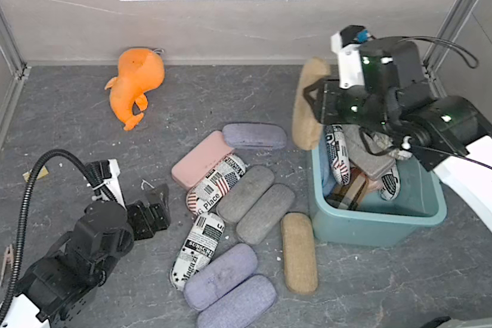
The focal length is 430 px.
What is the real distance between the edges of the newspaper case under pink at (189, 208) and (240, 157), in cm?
16.4
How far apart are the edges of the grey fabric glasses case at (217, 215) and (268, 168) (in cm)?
15.9
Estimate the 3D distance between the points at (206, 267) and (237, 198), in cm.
16.0
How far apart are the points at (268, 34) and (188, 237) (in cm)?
60.3
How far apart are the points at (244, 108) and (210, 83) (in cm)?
12.3
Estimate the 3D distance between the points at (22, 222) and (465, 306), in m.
0.81
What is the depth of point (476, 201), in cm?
46.8
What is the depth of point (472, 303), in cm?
83.0
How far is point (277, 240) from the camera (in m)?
0.90
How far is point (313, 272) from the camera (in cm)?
83.1
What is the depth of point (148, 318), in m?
0.81
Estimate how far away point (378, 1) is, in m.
1.11
